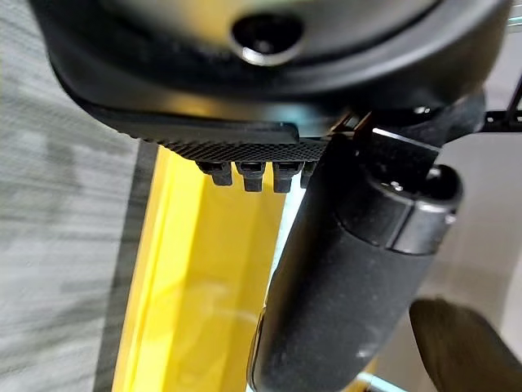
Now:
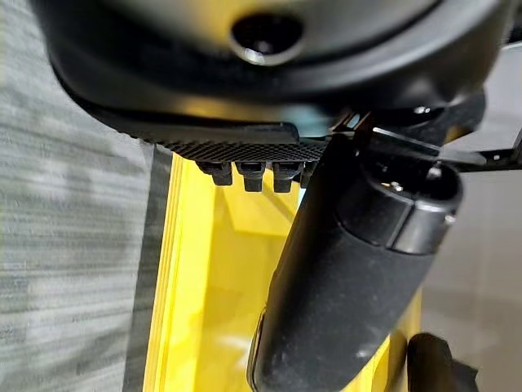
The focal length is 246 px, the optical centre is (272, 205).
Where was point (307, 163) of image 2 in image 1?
on the gripper
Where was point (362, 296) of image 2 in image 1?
on the gripper
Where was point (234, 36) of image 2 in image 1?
on the gripper
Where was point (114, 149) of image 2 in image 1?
hidden
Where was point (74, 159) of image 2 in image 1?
hidden
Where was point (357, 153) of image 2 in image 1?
on the gripper
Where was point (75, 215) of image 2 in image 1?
[58, 128]
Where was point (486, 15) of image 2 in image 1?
on the gripper
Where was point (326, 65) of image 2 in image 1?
on the gripper
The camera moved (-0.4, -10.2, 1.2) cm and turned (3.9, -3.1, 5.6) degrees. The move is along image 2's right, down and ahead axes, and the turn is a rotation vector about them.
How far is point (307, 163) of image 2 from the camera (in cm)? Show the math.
In image 1: it moves with the camera, so can't triangulate
Depth by eye ≈ 13.1 cm
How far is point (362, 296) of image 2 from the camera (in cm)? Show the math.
In image 1: it moves with the camera, so can't triangulate
Depth by eye ≈ 7.0 cm
